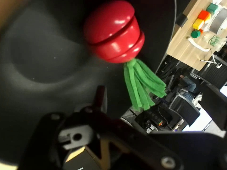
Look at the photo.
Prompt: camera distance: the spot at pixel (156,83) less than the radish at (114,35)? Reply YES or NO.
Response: NO.

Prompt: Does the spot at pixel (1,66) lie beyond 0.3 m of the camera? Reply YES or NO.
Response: NO.

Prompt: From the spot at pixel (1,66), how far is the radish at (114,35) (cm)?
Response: 9.1

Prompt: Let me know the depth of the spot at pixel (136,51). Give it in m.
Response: 0.168

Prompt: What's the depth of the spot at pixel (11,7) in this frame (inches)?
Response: 4.7

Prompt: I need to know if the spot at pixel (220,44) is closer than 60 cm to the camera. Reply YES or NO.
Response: NO.

